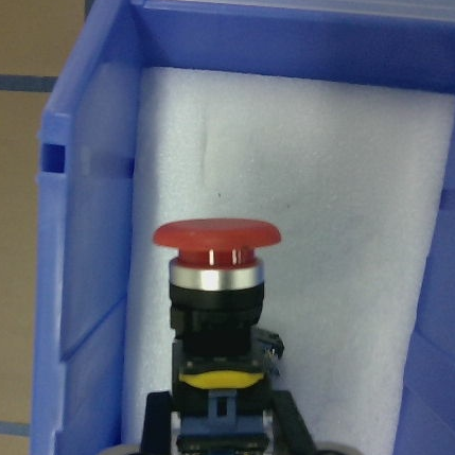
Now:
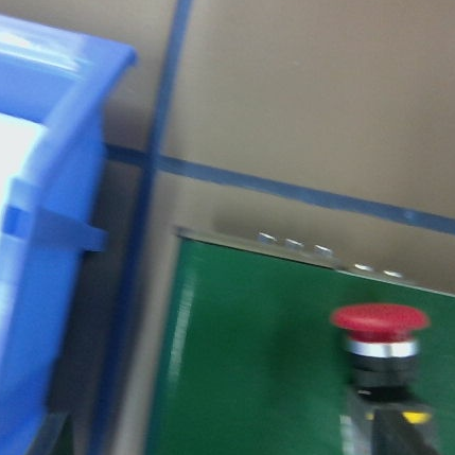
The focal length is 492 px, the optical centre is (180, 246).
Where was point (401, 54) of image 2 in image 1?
out of view
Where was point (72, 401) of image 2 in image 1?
hidden
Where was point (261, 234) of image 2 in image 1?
out of view
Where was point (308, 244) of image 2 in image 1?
out of view
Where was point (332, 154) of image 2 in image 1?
out of view
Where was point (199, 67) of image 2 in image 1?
out of view
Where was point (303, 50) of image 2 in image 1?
out of view
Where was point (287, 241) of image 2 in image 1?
out of view
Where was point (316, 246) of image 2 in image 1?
out of view
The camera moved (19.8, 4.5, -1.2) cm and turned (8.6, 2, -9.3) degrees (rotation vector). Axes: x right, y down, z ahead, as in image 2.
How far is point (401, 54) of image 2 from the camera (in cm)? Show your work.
Same point in image 1: out of view, so can't triangulate
Depth: about 31.4 cm
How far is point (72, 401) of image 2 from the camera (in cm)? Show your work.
Same point in image 1: hidden, so can't triangulate
Depth: about 31.8 cm
